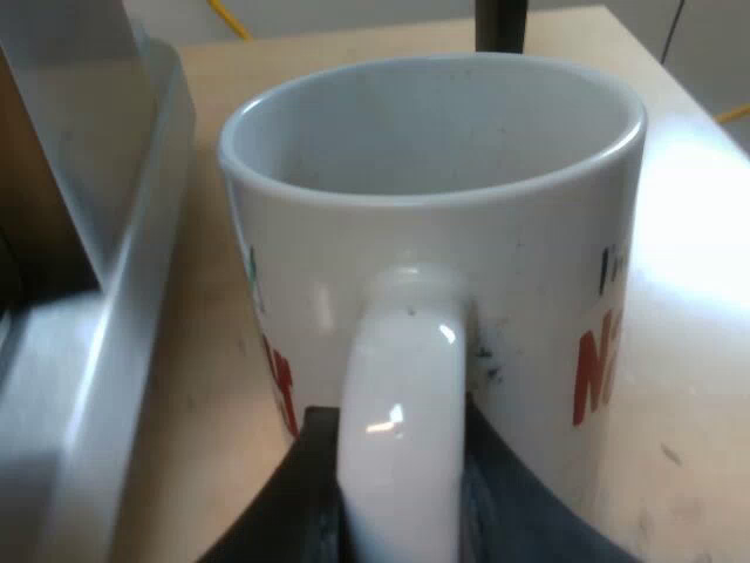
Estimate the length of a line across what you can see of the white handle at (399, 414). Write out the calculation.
Actual span ≈ 1.6 cm
Edge pixels: (341, 413), (463, 416)
Apparent span = √((463 − 341)² + (416 − 413)²) = 122 px
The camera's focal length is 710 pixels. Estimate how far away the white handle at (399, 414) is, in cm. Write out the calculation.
Depth = focal length × actual span ÷ apparent span = 710 × 1.6 ÷ 122 = 9.3 cm
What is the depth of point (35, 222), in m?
0.192
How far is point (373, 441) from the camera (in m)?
0.089
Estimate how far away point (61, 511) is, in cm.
15.6
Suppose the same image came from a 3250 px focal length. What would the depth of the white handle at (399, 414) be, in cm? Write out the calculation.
Depth = focal length × actual span ÷ apparent span = 3250 × 1.6 ÷ 122 = 42.6 cm
